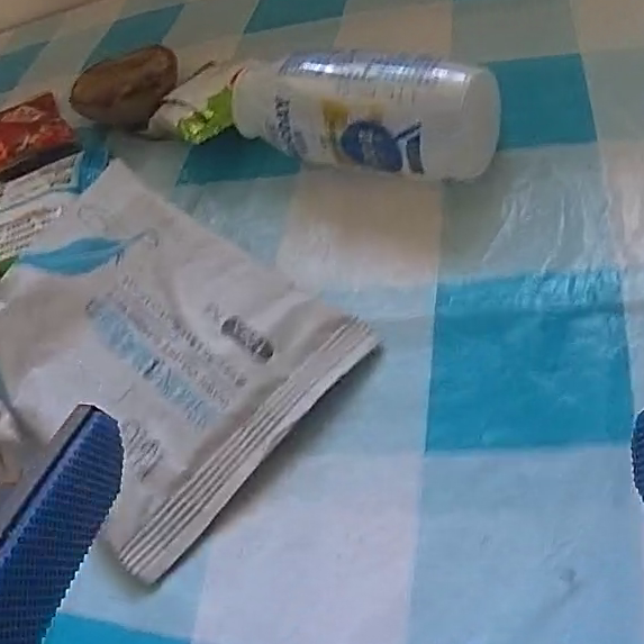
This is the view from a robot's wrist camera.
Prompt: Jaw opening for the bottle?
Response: ~3.9 centimeters.

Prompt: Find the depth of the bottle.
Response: ~22.4 centimeters.

